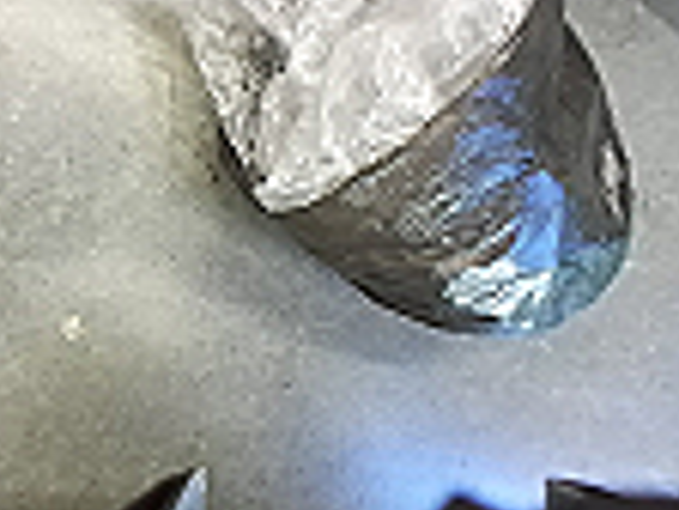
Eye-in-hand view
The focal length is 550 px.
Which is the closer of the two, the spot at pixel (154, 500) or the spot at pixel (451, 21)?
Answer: The spot at pixel (154, 500).
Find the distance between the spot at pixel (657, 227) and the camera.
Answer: 886 mm.
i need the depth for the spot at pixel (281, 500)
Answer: 542 mm.
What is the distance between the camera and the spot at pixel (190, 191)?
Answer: 467 mm.
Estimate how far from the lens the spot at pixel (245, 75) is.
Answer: 420 mm.
